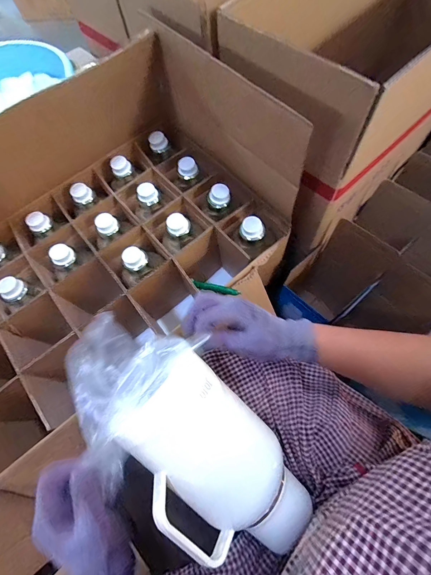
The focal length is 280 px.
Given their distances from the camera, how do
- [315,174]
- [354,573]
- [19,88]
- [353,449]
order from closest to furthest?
1. [354,573]
2. [353,449]
3. [315,174]
4. [19,88]

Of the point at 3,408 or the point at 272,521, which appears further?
the point at 3,408

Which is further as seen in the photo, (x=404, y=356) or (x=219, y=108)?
(x=219, y=108)

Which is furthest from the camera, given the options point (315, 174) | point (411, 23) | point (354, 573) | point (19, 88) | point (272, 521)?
point (411, 23)

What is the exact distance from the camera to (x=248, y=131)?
0.473 metres

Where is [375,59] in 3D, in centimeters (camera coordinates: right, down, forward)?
(53.8, -76.6, 93.8)

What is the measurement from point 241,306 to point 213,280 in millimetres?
433

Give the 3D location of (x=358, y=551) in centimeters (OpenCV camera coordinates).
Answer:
(9.7, 17.9, 18.9)

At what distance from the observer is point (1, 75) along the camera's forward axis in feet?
2.184

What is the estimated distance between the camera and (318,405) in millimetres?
377

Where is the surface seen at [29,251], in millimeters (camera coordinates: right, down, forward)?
(-397, -76, 595)

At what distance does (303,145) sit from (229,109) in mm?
169

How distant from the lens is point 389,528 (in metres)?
0.182

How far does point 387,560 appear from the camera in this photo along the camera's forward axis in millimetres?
172

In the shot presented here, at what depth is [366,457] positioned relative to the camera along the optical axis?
35.5cm

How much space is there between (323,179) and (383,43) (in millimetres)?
786

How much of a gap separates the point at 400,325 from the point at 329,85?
21.33 inches

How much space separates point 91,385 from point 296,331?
261 millimetres

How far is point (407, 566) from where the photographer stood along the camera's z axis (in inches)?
6.41

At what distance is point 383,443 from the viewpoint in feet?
1.211

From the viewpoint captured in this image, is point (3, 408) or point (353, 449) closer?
point (353, 449)

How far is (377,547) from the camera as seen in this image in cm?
18.1

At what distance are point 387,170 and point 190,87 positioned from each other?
45.1cm
